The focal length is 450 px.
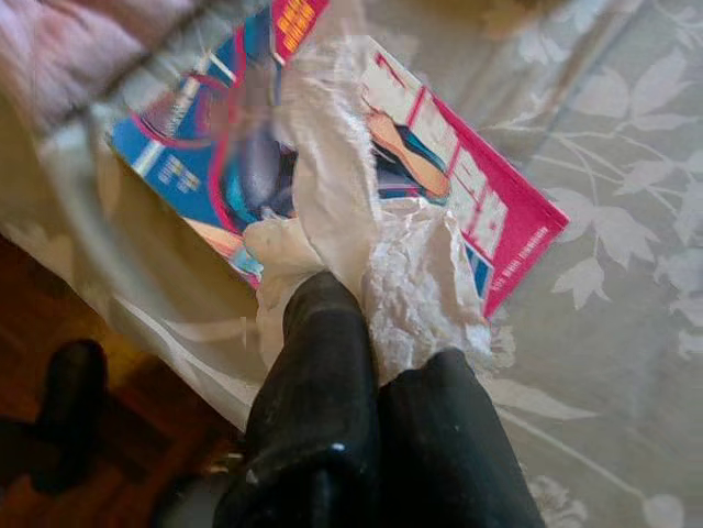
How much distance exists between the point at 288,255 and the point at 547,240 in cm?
18.7

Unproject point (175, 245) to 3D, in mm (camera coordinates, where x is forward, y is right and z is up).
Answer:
(236, -93, 6)

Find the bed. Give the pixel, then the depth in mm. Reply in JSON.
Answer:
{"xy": [615, 364], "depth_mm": 252}

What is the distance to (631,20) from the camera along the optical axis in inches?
10.65

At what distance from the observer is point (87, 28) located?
209 millimetres

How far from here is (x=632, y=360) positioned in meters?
0.253

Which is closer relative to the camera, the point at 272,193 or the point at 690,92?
the point at 272,193

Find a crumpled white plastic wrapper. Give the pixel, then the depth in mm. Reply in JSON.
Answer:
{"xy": [353, 237], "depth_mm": 92}

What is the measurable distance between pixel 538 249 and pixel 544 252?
12 mm

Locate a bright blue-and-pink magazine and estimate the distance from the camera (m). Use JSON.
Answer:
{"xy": [439, 177], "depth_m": 0.243}

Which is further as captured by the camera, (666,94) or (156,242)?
(666,94)

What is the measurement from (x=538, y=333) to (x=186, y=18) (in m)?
0.260

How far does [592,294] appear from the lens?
253 millimetres

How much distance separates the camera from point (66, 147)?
0.741 ft

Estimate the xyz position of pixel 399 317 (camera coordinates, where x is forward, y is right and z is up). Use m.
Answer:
(0.069, 0.008, -0.009)

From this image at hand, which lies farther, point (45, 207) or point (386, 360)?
point (45, 207)

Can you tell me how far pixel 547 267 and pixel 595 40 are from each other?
0.144m

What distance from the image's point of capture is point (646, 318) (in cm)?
25.6

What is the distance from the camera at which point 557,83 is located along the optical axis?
10.36 inches

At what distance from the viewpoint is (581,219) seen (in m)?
0.256
